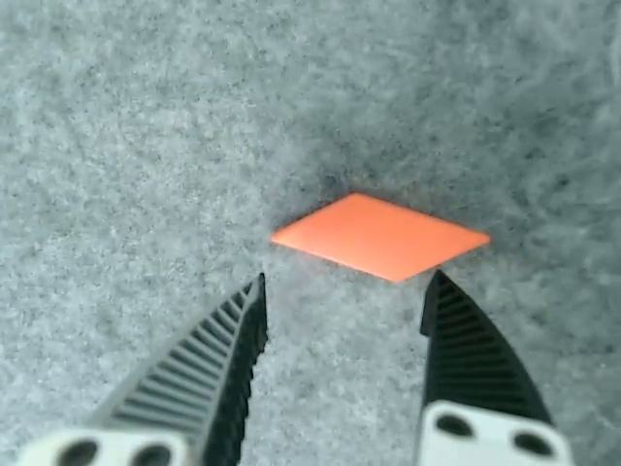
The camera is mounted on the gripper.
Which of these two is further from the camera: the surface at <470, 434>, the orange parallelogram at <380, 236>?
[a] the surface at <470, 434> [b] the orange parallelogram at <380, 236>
b
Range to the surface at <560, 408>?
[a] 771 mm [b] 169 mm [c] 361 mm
b
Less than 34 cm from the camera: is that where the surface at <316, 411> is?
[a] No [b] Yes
b
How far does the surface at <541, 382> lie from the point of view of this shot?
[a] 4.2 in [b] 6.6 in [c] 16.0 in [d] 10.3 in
b
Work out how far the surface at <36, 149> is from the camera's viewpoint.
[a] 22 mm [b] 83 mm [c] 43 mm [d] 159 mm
d
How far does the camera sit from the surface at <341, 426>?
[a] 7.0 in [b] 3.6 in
a
